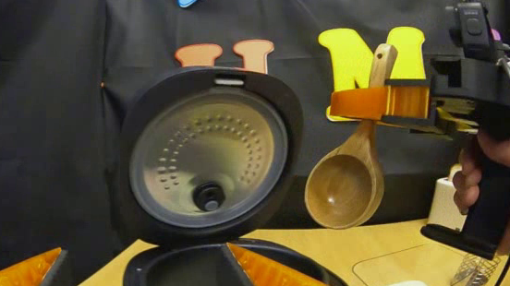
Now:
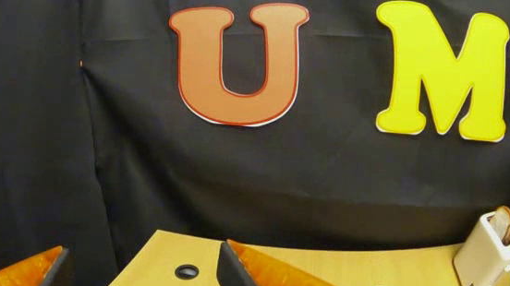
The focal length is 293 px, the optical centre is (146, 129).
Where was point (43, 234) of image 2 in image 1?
[47, 231]
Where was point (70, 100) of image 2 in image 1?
[88, 112]
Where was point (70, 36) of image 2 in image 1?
[94, 62]
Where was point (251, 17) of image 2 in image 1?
[234, 50]
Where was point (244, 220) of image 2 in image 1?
hidden
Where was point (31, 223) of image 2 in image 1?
[38, 218]
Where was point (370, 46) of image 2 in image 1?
[315, 63]
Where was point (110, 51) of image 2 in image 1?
[126, 75]
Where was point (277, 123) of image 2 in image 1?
hidden
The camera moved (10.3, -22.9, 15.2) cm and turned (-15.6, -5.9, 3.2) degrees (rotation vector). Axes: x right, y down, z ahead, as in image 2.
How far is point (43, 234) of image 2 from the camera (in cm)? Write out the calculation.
Same point in image 1: (47, 231)
Lens distortion: too large to triangulate
Depth by eye ≈ 81.7 cm
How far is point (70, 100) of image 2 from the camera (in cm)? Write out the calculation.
Same point in image 1: (88, 112)
Lens distortion: too large to triangulate
Depth by eye ≈ 79.5 cm
